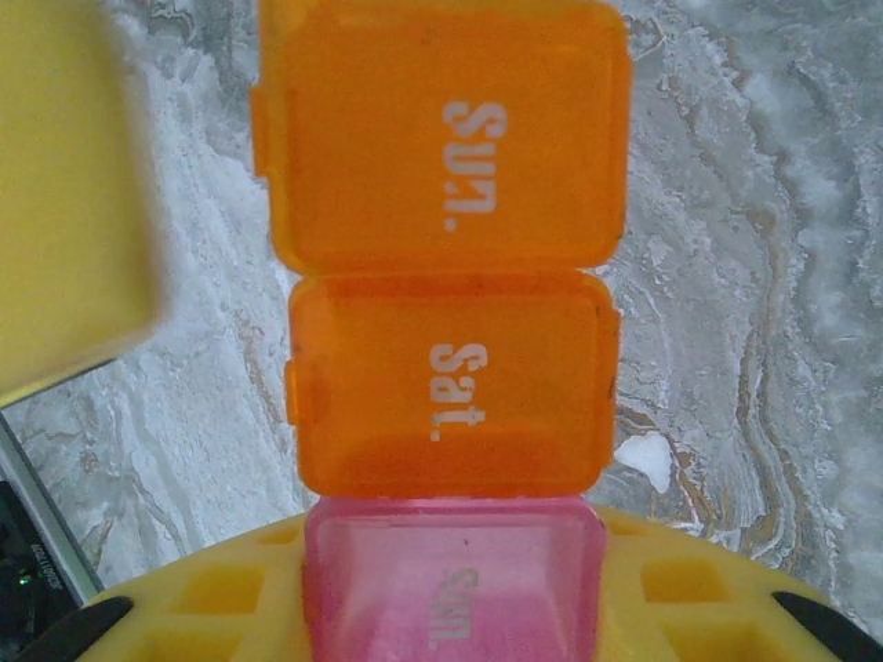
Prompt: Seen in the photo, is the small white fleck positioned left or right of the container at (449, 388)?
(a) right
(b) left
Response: (a)

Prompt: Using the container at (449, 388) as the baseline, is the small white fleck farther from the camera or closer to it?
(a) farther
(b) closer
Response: (a)

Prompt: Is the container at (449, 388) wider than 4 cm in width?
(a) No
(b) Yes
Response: (a)

